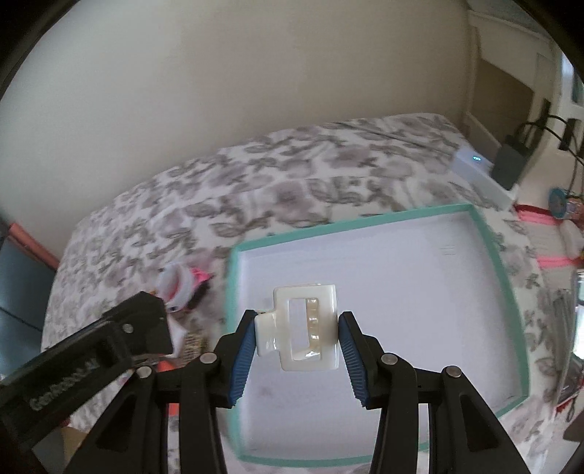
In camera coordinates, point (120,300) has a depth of 30.3 centimeters.
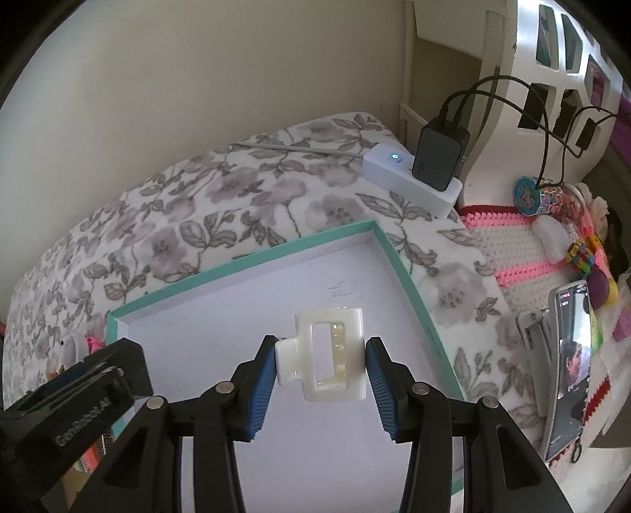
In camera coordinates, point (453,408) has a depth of 6.7 centimeters.
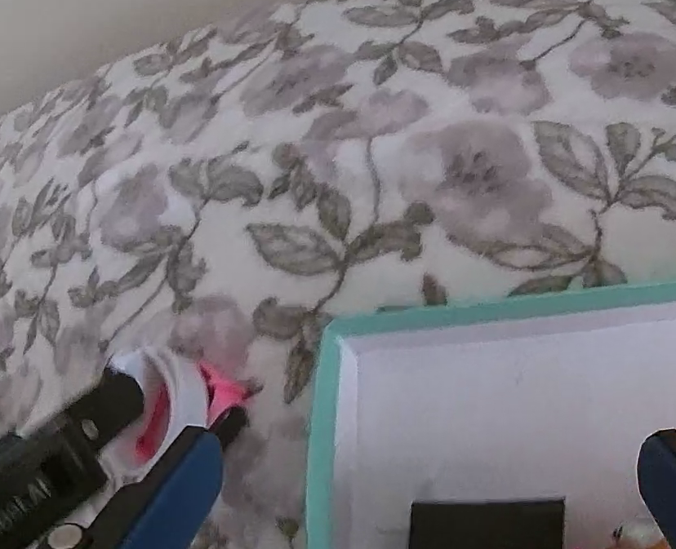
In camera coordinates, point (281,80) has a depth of 31.8 centimeters.
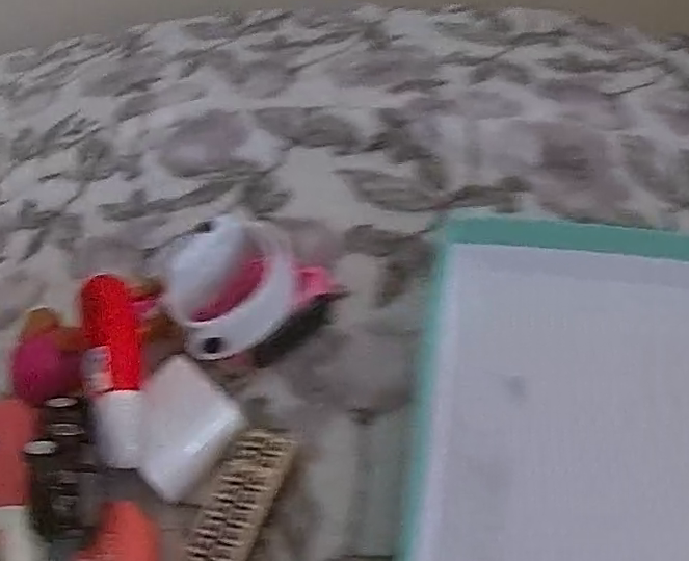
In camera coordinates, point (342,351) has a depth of 26.6 centimeters.
